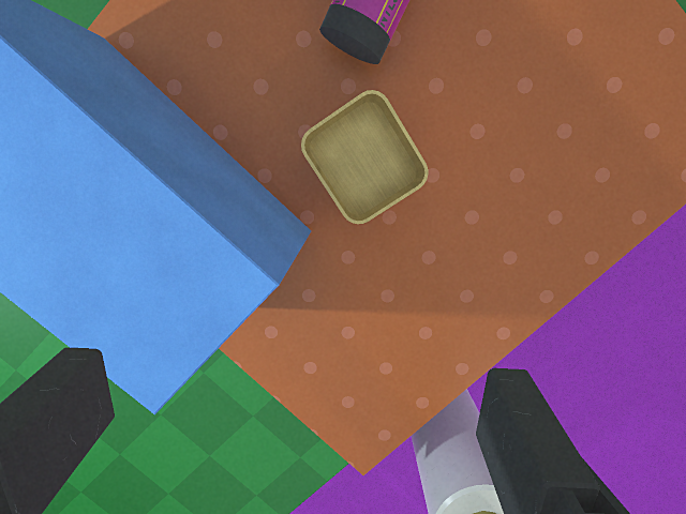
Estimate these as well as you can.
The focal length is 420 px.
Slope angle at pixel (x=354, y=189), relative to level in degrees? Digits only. 0
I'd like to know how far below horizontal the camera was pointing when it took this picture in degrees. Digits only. 78
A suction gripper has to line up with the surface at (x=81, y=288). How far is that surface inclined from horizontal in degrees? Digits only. 0
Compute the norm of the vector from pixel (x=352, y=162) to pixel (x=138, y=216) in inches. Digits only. 7
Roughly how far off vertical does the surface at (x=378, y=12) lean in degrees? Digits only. 64
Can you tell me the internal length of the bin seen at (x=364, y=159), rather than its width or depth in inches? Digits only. 3
